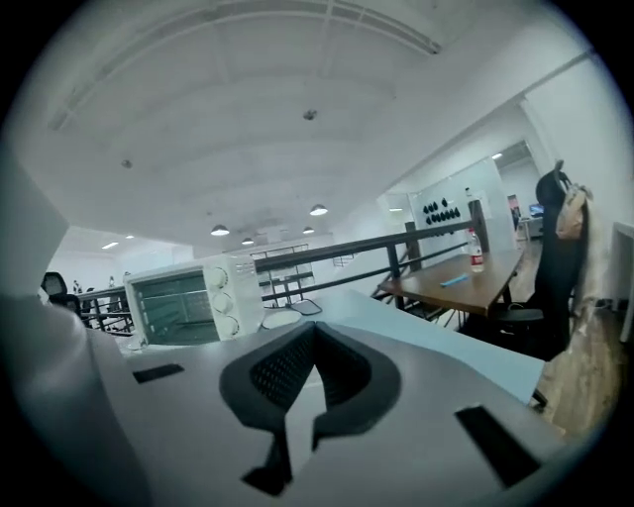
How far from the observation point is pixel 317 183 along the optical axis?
4203mm

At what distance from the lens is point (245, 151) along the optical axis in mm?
2593

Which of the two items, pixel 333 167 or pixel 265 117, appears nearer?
pixel 265 117

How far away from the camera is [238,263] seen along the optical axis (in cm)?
39.6

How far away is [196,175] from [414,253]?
4987 mm

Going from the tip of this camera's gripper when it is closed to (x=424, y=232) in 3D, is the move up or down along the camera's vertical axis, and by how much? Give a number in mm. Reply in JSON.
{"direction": "up", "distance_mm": 207}

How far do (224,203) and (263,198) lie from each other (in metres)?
1.18

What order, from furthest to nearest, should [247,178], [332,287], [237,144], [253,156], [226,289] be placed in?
1. [247,178]
2. [253,156]
3. [237,144]
4. [332,287]
5. [226,289]

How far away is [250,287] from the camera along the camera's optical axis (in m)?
0.46

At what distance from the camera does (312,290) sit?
88.2cm

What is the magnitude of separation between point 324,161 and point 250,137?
1864 mm

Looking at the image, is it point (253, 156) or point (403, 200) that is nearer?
point (253, 156)

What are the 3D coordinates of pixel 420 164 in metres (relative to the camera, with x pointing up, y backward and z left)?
(1.427, -1.970, -1.678)

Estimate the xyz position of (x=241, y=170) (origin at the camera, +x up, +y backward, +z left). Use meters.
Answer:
(1.931, -3.083, 1.846)

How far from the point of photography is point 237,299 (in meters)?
0.34

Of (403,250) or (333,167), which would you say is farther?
(333,167)

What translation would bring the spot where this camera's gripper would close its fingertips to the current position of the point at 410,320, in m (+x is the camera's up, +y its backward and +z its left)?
(-0.134, -0.240, -0.257)

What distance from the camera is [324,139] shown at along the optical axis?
2760 millimetres

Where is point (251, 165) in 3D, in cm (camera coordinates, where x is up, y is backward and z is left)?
(201.3, -305.2, 158.1)

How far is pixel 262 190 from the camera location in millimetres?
3938

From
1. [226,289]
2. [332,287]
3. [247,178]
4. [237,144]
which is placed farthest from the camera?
[247,178]

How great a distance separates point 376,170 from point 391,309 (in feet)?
10.64

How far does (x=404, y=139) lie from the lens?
1.91 meters

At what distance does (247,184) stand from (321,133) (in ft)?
7.53

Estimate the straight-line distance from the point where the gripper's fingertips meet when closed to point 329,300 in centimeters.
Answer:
61.7

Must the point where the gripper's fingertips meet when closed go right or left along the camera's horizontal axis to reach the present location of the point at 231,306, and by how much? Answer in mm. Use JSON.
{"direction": "left", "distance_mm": 207}

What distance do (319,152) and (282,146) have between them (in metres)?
0.87
